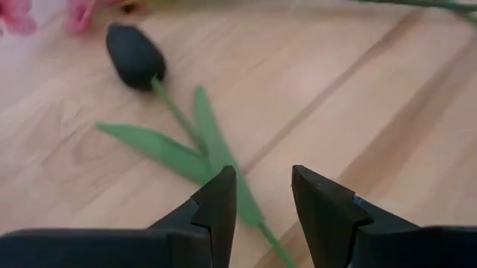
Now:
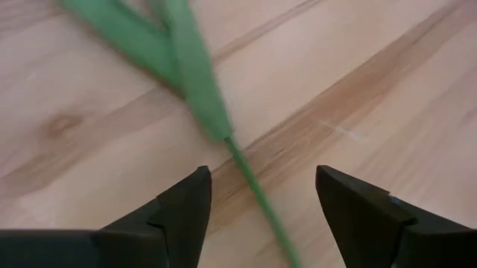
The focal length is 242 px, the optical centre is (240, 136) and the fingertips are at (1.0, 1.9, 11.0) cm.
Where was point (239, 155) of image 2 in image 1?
[277, 243]
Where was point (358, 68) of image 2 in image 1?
[373, 141]
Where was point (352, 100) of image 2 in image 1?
[376, 170]
